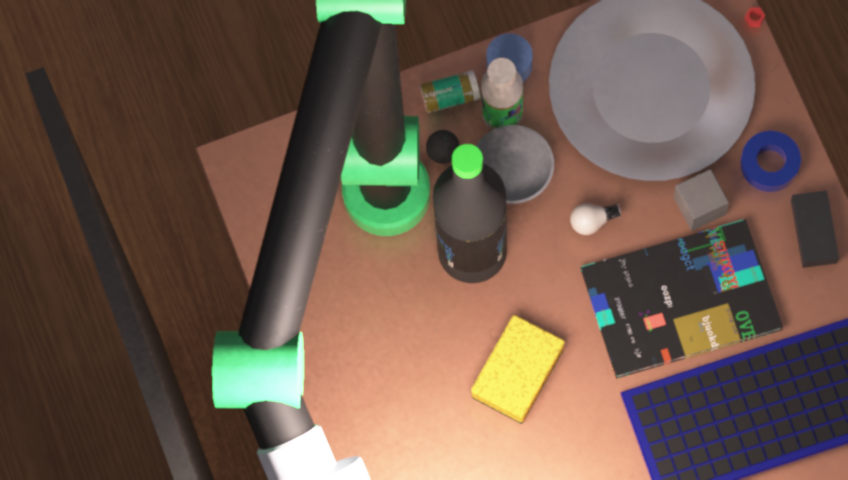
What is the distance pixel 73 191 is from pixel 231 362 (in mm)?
271

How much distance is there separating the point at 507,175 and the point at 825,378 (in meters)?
0.413

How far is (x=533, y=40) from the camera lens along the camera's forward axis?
3.233 metres

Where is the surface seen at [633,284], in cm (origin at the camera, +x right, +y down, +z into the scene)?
(22.7, 4.8, 312.9)

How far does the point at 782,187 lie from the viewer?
3161 mm

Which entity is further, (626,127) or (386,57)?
(626,127)

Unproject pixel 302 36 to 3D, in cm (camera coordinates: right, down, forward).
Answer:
(-16.5, -27.7, 393.3)

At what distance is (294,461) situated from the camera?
2.714 meters

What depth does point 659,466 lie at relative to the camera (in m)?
3.061

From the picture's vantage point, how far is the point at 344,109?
267.7 cm

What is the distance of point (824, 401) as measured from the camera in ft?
10.095

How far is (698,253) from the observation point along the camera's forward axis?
3.137m

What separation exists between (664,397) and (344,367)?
13.62 inches

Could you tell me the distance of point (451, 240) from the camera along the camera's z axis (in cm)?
302.1

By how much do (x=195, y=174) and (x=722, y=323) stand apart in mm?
1005

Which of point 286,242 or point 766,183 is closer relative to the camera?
point 286,242

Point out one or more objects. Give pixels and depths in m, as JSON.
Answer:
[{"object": "keyboard", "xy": [746, 409], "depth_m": 3.077}, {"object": "bowl", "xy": [518, 160], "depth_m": 3.185}]

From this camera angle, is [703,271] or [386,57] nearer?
[386,57]
